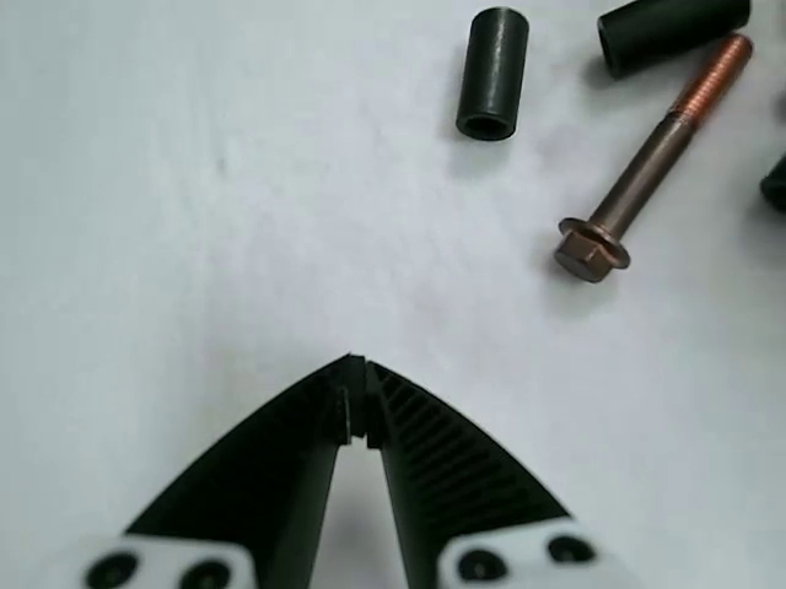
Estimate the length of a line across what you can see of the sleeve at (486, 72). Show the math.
Real size: about 1.7 cm
Edge pixels: (464, 69), (522, 78)
Size in the image = sqrt((522 - 464)^2 + (78 - 69)^2) = 59 px
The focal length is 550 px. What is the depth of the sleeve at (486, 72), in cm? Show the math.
Distance from the camera = focal length * real size / size in the image = 550 * 1.7 / 59 = 15.8 cm
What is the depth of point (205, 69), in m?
0.222
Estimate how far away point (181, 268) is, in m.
0.202
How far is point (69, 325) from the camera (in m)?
0.215
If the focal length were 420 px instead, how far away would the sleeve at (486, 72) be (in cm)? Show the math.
Distance from the camera = focal length * real size / size in the image = 420 * 1.7 / 59 = 12.1 cm
